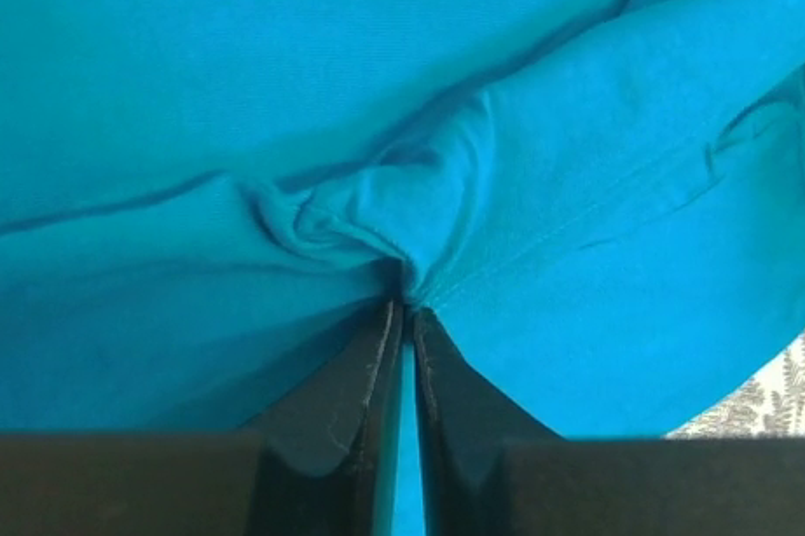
Q: If we only count the gripper's forward direction, how far is the teal cloth located at x=219, y=79 from the fingertips? Answer in cm. Format: JSON
A: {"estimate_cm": 1.2}
Q: Does the extended centerline of the gripper come within 4 cm of the teal cloth located at x=219, y=79? Format: JSON
A: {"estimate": false}
